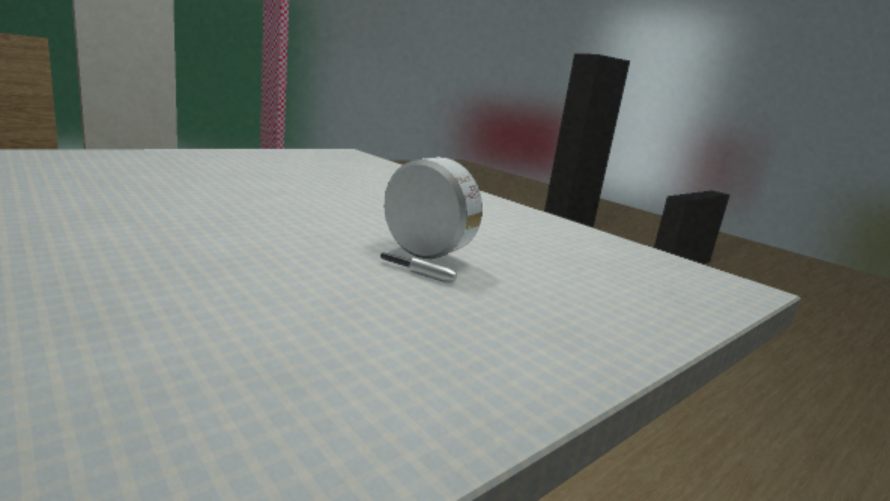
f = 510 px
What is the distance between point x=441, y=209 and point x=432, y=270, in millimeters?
About 52 mm.

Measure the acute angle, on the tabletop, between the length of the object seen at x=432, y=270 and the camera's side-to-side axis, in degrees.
About 26°.

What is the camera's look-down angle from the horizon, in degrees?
About 19°.

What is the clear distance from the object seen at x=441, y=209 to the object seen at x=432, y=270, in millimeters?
About 20 mm.

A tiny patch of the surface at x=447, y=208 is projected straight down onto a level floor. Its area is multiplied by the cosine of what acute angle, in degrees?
About 90°.

